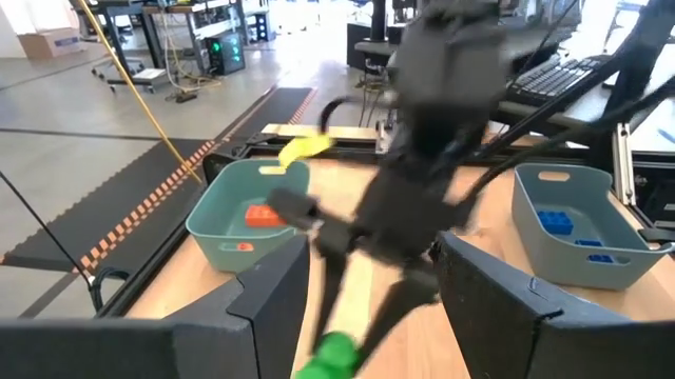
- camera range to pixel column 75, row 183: 2.4 m
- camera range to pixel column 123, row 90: 4.3 m
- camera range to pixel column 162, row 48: 4.6 m
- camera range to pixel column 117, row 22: 4.6 m
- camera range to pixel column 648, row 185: 0.7 m
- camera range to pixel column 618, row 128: 0.6 m
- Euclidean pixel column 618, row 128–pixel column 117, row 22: 5.7 m
